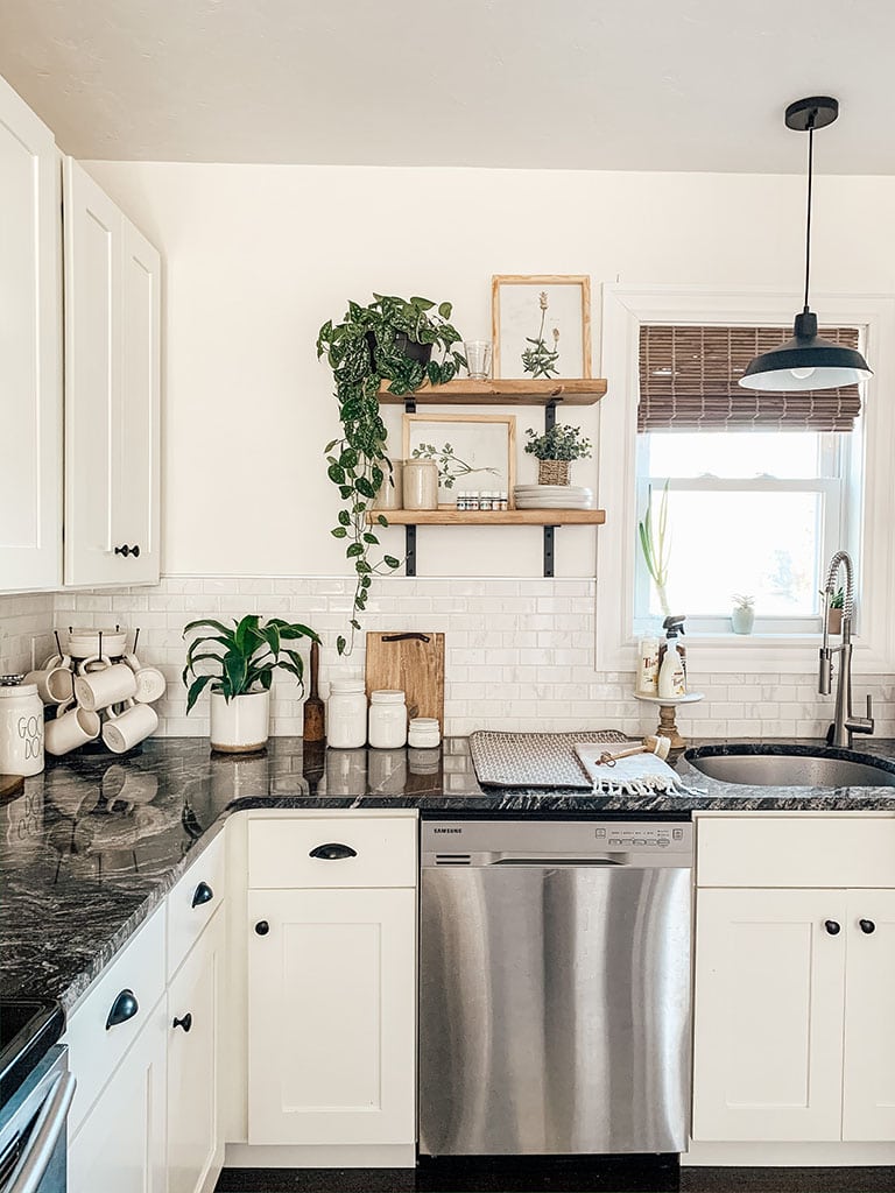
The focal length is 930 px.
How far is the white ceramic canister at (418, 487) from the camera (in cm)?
265.8
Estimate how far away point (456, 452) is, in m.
2.80
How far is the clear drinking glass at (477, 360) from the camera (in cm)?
264.3
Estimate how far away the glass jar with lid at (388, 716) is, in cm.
264.6
